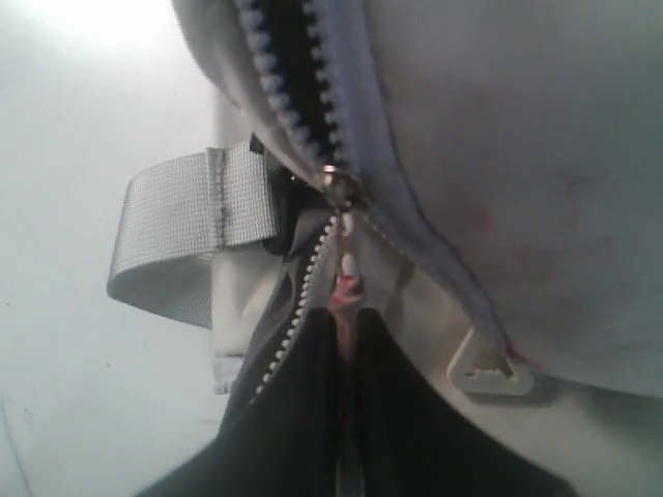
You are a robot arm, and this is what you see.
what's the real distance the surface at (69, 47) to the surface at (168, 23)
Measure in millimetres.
About 71mm, straight-line.
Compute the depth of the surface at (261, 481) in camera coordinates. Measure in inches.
Looks like 2.3in.
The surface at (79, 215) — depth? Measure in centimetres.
Depth: 26.8cm.
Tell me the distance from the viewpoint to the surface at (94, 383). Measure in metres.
The depth is 0.242m.
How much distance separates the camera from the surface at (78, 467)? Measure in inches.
Depth: 9.3in.
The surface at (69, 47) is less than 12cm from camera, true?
no
